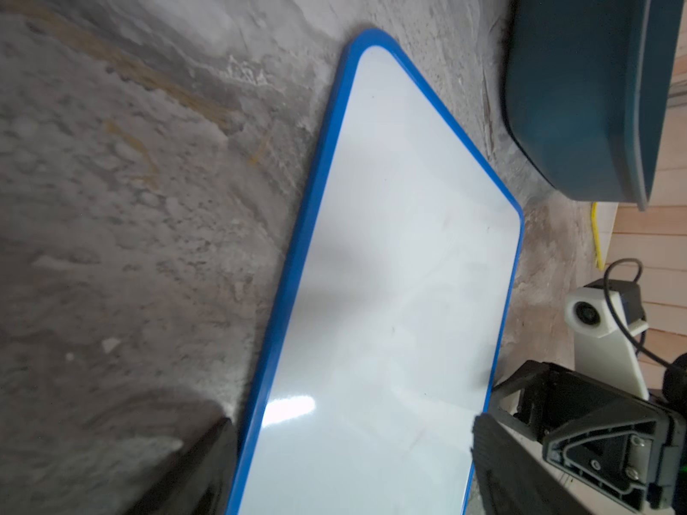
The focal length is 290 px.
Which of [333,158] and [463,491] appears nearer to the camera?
[333,158]

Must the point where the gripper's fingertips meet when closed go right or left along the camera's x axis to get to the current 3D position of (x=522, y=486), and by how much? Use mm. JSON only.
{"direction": "right", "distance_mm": 37}

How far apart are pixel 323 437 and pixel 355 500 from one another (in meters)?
0.045

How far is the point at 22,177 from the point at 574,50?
0.237m

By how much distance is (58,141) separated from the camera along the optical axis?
67 mm

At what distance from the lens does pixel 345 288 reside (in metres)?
0.124

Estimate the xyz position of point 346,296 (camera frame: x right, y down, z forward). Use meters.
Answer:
(0.002, 0.016, 0.125)

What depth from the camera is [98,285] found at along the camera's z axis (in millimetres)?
74

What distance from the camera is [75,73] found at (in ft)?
0.223

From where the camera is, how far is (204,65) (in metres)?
0.084

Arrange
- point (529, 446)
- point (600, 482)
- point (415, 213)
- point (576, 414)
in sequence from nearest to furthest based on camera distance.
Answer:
point (415, 213) < point (600, 482) < point (576, 414) < point (529, 446)

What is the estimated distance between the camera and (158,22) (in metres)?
0.077

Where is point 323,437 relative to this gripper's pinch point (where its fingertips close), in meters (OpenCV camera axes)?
(-0.013, 0.020, 0.029)

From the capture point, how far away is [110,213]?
7.4 cm

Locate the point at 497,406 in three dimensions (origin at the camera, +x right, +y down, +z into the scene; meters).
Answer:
(0.132, 0.120, 0.240)

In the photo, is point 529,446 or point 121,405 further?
point 529,446

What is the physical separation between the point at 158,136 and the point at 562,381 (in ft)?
1.041

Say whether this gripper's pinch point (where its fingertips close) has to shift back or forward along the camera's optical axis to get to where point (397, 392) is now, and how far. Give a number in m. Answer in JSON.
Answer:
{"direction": "forward", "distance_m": 0.061}

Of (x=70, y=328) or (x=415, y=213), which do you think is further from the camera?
(x=415, y=213)

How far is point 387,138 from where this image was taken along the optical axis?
131 millimetres

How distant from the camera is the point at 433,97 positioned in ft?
0.480

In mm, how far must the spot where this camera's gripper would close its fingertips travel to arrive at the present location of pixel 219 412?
45

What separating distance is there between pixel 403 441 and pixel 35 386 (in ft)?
0.521

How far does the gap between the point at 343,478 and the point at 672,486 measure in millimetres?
233

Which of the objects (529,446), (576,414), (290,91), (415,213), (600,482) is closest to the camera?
(290,91)

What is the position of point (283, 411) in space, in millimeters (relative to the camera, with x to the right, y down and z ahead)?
(-22, 54, 109)

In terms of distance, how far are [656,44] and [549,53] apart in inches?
10.51
